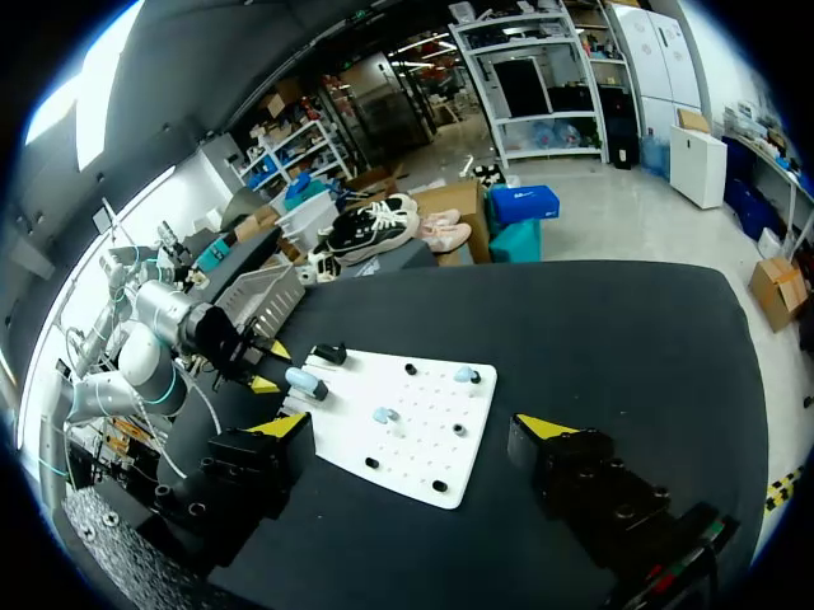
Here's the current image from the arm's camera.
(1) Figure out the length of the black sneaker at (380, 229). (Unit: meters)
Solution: 0.279 m
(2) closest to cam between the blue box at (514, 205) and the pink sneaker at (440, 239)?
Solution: The pink sneaker
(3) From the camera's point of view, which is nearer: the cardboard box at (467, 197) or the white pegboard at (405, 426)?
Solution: The white pegboard
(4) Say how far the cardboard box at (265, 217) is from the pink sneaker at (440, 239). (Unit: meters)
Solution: 1.914 m
